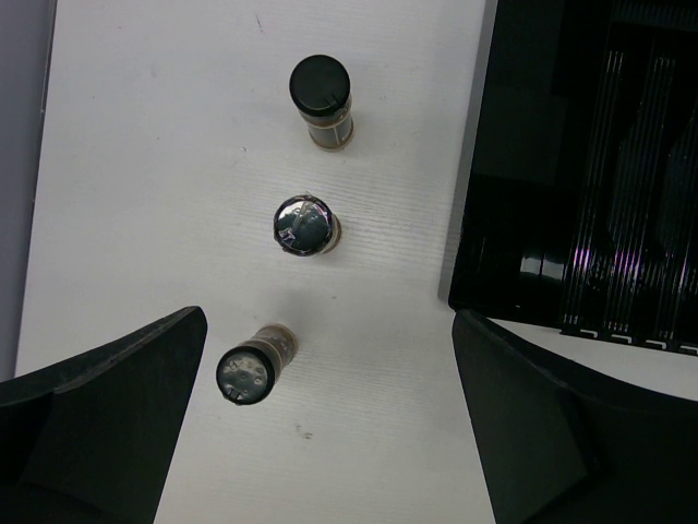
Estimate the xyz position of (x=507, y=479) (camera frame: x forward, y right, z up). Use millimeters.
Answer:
(102, 39, -51)

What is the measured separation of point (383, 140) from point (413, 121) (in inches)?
1.26

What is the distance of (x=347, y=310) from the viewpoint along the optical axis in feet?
1.28

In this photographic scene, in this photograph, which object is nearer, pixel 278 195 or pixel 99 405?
pixel 99 405

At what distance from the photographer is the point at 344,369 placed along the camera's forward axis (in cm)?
39.1

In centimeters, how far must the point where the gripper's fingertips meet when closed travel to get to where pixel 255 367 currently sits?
15.5

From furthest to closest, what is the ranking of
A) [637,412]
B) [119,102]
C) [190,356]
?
[119,102] > [190,356] > [637,412]

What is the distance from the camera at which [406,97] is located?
38.3cm

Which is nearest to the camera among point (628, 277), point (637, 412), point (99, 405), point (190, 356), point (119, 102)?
point (637, 412)

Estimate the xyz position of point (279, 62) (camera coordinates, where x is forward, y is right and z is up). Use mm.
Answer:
(387, -60, 188)

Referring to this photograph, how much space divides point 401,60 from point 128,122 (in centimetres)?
25.9

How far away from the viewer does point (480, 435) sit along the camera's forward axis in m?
0.12

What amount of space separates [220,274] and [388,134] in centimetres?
20.0

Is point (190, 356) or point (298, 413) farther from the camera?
point (298, 413)

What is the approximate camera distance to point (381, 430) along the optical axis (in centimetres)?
39.1

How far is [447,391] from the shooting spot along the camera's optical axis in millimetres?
387

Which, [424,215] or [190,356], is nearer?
[190,356]

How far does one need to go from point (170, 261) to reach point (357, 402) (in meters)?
0.22

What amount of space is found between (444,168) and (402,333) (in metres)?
0.15

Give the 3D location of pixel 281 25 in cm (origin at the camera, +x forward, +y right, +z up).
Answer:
(38.6, -5.8, 22.2)

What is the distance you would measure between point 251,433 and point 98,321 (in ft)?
0.59

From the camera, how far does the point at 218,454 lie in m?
0.40

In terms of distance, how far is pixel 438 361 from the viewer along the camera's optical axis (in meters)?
0.39

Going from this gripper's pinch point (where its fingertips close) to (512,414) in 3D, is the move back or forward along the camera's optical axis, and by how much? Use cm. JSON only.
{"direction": "back", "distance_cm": 5.0}

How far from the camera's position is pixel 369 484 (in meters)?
0.39

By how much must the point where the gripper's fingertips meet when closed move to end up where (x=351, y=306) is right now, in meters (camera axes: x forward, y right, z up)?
(0.240, 0.012, -0.017)

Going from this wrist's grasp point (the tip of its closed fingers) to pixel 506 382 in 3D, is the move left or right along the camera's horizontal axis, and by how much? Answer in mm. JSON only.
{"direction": "right", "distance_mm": 44}
